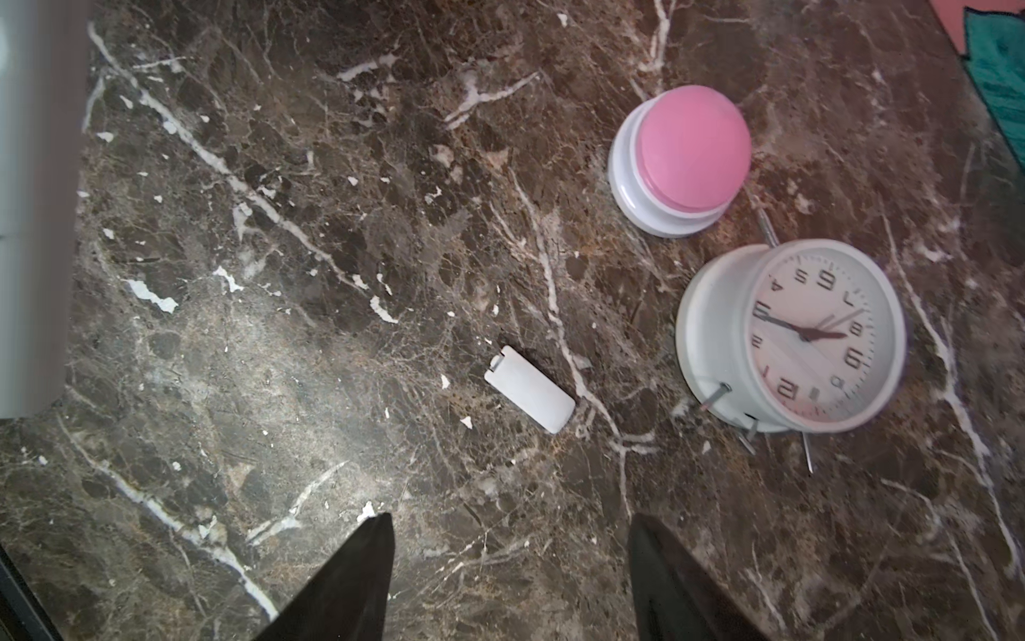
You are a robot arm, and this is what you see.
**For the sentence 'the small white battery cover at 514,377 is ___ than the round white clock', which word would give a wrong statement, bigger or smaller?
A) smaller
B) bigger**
B

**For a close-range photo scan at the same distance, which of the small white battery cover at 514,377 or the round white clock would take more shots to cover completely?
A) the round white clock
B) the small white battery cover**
A

